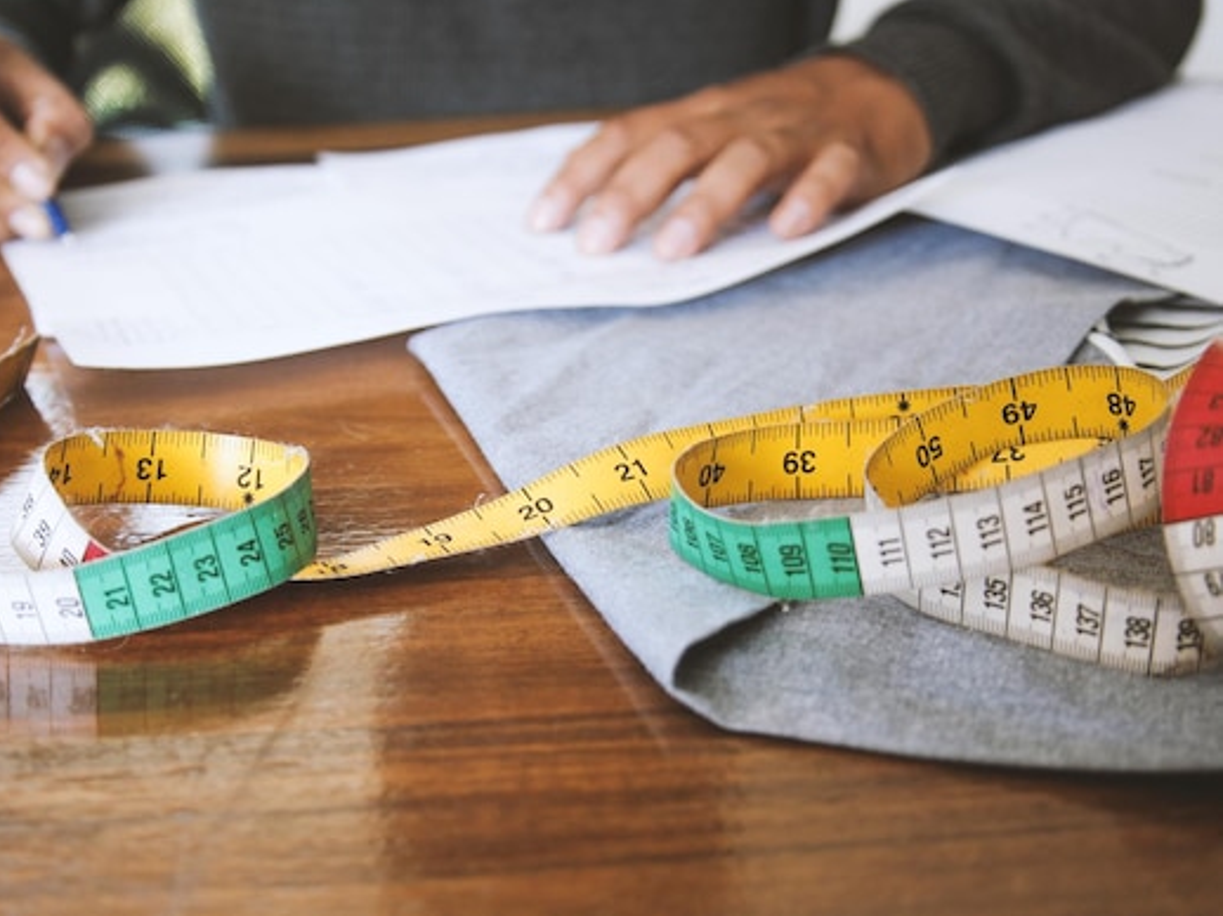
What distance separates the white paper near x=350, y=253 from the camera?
Approximately 28.9 inches.
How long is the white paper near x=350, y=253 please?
Approximately 11.8 inches.
